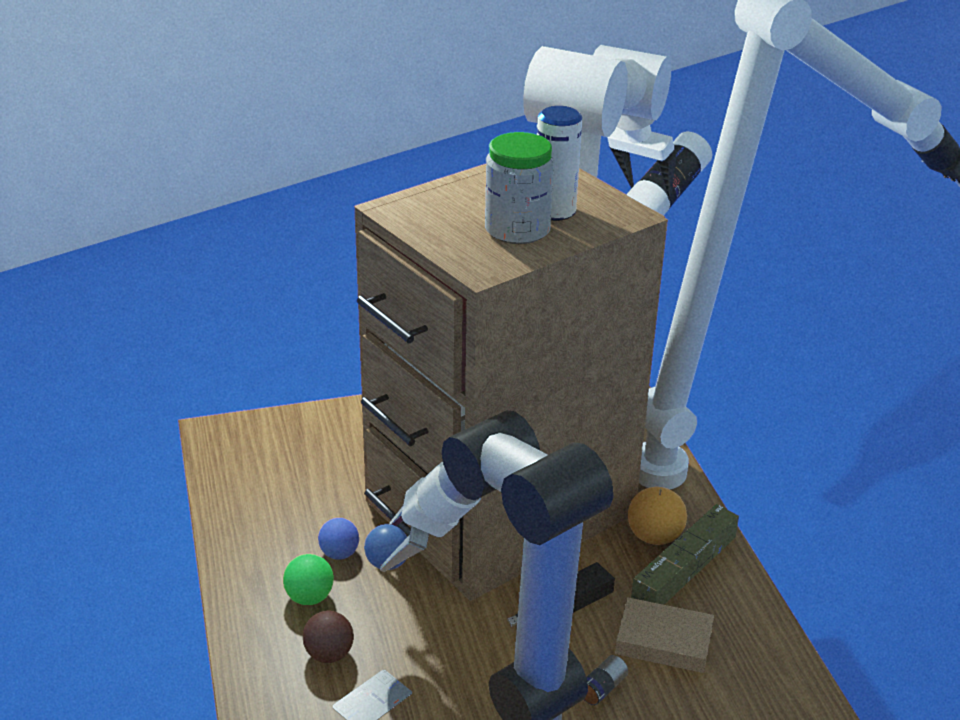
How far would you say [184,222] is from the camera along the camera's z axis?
400.1 cm

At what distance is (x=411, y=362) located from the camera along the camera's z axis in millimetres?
1698

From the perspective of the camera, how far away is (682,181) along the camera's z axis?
2.45 m

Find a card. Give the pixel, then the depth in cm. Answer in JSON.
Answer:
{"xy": [373, 698], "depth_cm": 164.8}

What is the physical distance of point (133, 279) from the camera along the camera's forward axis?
12.226 feet

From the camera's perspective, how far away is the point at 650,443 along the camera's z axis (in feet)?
6.46

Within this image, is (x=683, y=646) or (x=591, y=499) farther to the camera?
(x=683, y=646)

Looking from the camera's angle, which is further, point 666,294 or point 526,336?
point 666,294

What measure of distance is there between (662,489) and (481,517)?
0.30 metres

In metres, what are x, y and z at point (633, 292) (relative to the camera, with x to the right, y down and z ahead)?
(0.194, -0.086, 1.694)

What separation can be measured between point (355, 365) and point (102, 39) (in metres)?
1.14

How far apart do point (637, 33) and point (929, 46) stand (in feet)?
4.25

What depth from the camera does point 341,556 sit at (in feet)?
6.00

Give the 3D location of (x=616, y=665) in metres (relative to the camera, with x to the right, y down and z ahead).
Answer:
(0.169, 0.379, 1.658)

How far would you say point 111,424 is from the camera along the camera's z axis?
3180 millimetres

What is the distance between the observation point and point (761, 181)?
4296mm

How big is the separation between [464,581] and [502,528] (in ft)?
0.30

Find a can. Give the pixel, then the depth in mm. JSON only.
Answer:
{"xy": [564, 156], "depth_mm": 1606}

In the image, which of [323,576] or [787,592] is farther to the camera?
[787,592]
